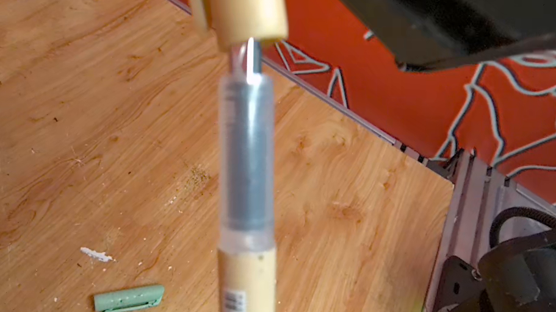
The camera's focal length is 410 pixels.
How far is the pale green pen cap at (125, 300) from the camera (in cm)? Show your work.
Physical size ≈ 5.7 cm
Opposite edges: (94, 306), (163, 294)
Apparent size = √((163 − 94)² + (306 − 294)²) = 70 px
Distance = focal length × physical size ÷ apparent size = 410 × 5.7 ÷ 70 = 33.4 cm
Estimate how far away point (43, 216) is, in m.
0.376
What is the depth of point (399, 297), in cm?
43.7
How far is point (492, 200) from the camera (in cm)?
58.1
